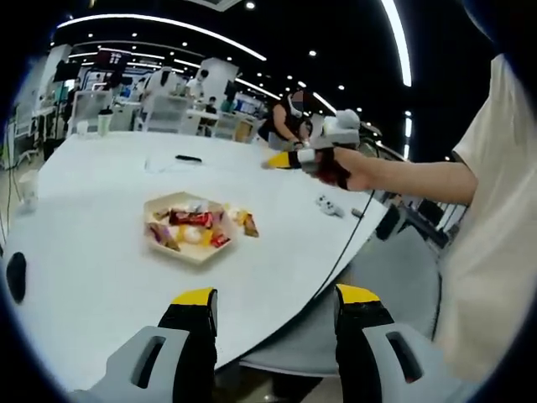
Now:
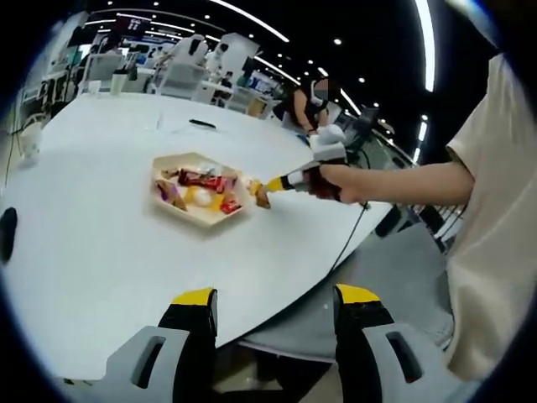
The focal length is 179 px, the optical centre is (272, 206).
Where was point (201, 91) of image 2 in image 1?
[187, 120]
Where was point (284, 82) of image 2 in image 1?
[267, 101]
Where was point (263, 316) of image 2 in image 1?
[257, 338]
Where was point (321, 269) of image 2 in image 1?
[314, 287]
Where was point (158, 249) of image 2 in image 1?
[157, 287]
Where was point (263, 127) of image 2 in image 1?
[249, 151]
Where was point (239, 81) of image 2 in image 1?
[223, 106]
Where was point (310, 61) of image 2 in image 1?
[290, 77]
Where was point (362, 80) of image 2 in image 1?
[341, 87]
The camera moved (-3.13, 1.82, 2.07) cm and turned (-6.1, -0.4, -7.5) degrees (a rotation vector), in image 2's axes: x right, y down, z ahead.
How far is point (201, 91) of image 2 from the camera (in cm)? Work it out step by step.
Same point in image 1: (187, 120)
Lens distortion: too large to triangulate
Depth by eye ≈ 220.3 cm
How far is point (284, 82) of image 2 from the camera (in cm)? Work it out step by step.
Same point in image 1: (267, 101)
Lens distortion: too large to triangulate
Depth by eye ≈ 453.1 cm
